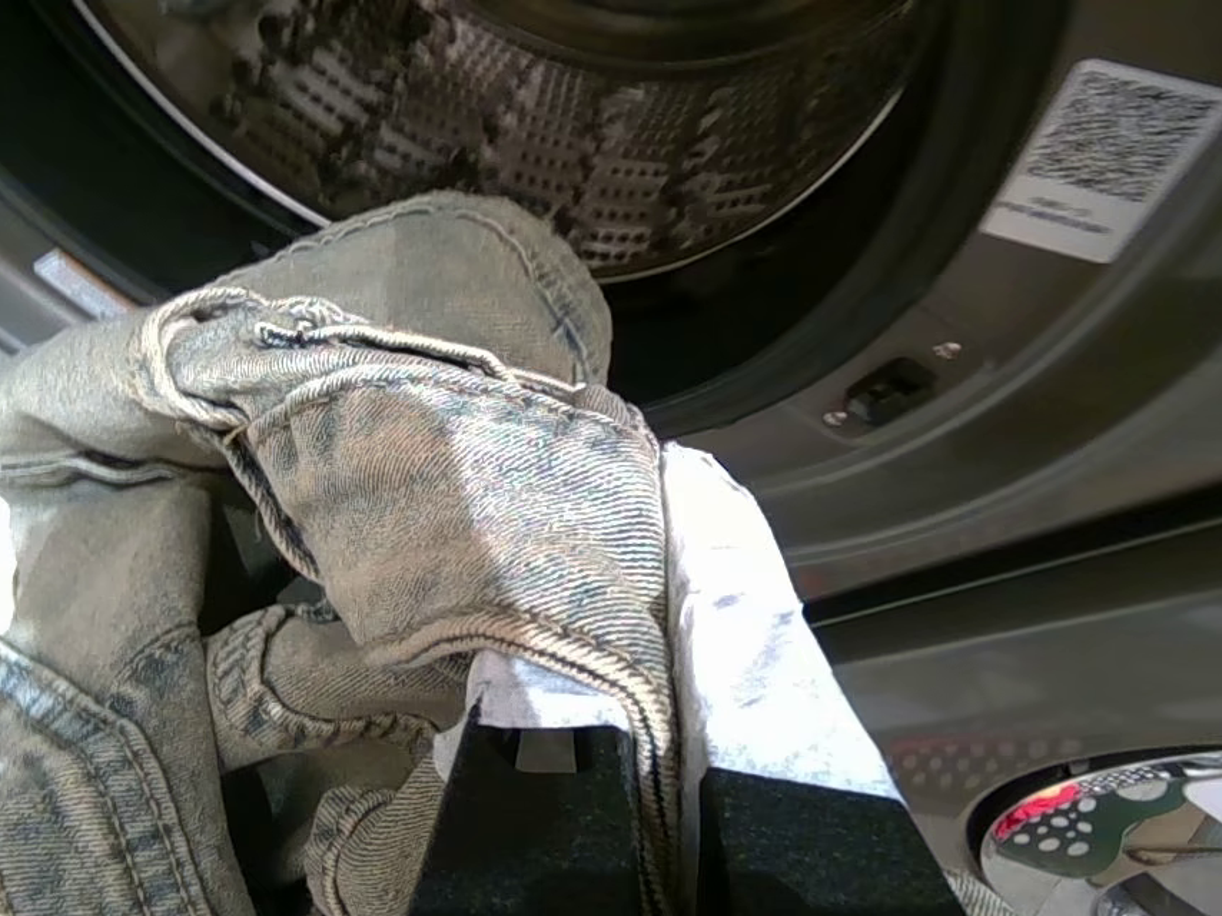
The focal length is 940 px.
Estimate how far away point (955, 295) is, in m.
0.338
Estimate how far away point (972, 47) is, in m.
0.273
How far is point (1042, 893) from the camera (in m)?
0.669
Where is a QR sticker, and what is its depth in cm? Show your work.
Pixel: (1128, 126)
Edge pixels: (1059, 253), (1162, 75)
Size in the image = √((1162 - 1059)² + (253 - 75)²) = 206 px
Actual size ≈ 5.9 cm
Distance from the camera = focal length × actual size / size in the image = 940 × 5.9 / 206 = 26.9 cm
